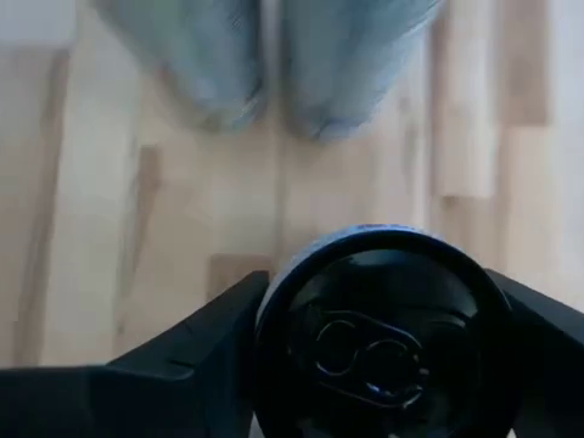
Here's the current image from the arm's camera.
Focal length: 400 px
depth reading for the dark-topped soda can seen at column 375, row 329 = 8cm
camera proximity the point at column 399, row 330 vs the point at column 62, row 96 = the point at column 399, row 330
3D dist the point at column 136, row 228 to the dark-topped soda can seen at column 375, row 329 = 20cm
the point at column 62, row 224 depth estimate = 24cm
